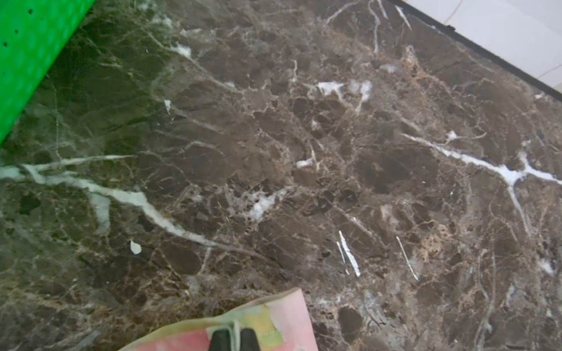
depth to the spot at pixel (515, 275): 22.9 cm.
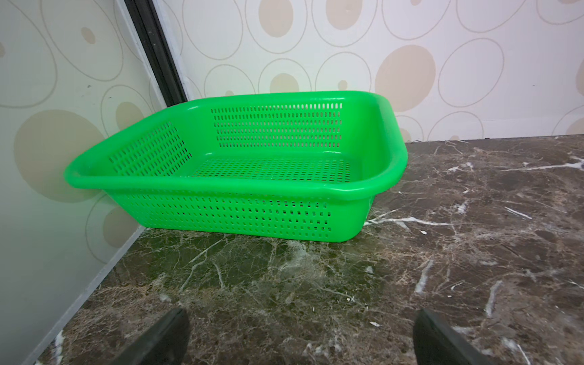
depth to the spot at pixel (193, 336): 19.6 cm.
